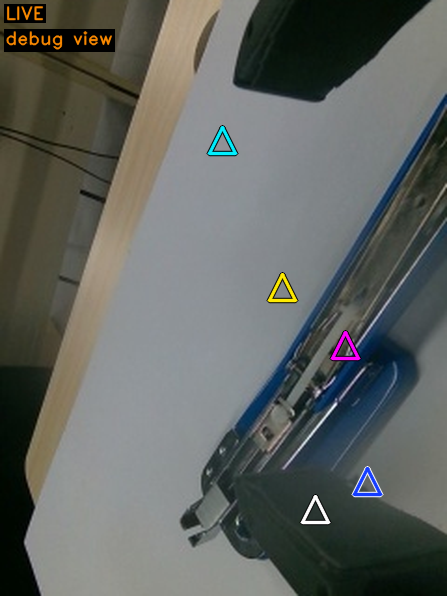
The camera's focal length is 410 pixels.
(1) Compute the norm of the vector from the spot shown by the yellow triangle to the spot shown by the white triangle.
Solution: Estimated: 14.7cm.
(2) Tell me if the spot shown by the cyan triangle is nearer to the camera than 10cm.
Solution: no
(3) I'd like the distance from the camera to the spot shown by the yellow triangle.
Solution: That's 20.8cm.
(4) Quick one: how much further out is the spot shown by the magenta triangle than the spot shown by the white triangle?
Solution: By about 7.8cm.
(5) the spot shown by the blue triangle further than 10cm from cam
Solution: yes
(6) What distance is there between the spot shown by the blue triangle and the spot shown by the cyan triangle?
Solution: About 19.9cm.
